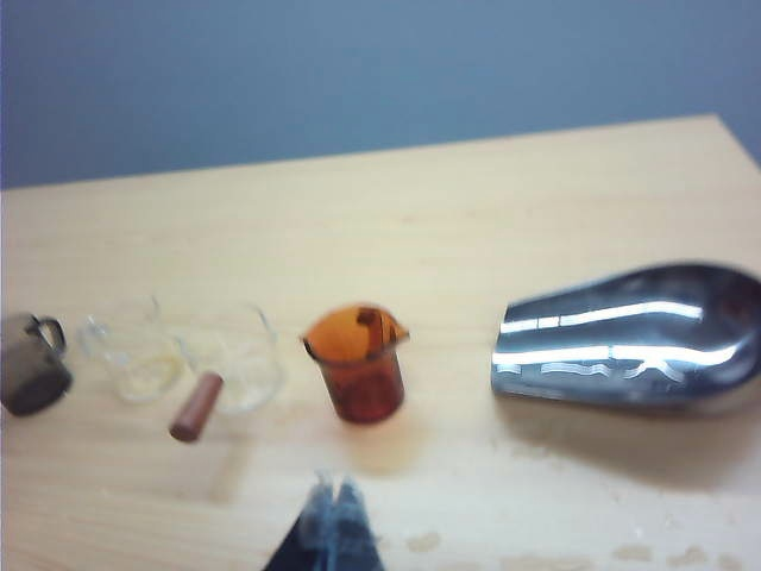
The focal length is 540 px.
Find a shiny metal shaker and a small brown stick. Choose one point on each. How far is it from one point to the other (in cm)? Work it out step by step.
Shiny metal shaker: at (629, 340), depth: about 35.2 cm
Small brown stick: at (196, 406), depth: about 33.5 cm
Offset across the image: about 27.8 cm
Depth offset = 35.2 - 33.5 = 1.7 cm
Total distance = sqrt(offset across the image^2 + depth offset^2) = sqrt(27.8^2 + 1.7^2) = 27.9 cm
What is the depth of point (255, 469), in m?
0.344
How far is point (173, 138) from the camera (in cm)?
78.0
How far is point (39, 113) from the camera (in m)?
0.791
